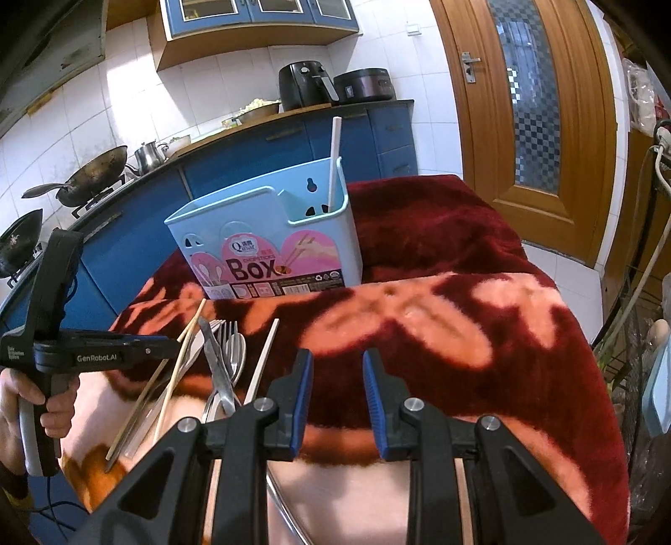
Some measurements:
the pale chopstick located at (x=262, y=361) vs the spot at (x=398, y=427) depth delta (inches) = 4.3
